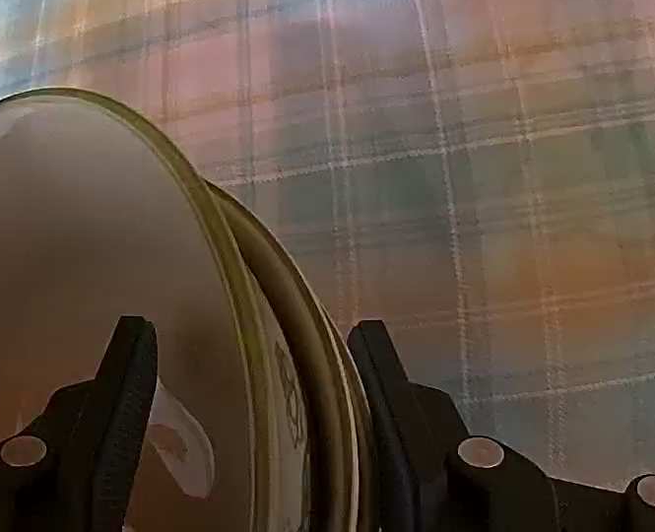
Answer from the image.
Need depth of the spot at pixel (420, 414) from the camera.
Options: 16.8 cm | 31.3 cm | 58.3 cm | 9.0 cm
9.0 cm
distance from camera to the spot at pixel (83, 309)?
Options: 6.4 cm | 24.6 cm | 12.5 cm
12.5 cm
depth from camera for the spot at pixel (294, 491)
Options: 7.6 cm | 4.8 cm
7.6 cm
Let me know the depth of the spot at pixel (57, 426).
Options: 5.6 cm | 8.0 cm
8.0 cm
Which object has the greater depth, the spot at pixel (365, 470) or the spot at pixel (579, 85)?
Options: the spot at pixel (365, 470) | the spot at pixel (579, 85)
the spot at pixel (579, 85)
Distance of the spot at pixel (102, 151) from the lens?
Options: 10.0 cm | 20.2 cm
10.0 cm
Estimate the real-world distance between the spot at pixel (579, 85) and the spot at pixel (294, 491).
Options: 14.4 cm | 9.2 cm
14.4 cm
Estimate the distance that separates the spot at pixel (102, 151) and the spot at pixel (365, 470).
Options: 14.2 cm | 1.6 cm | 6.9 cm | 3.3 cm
6.9 cm
